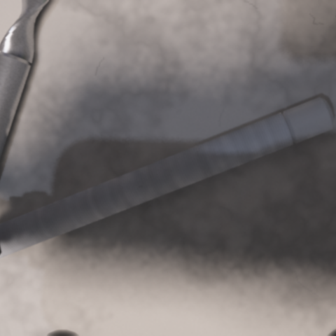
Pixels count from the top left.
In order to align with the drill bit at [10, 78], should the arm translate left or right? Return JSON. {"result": "left"}
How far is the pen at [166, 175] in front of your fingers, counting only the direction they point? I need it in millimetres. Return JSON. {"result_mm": 7}
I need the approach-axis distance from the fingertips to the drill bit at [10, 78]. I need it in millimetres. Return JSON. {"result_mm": 22}
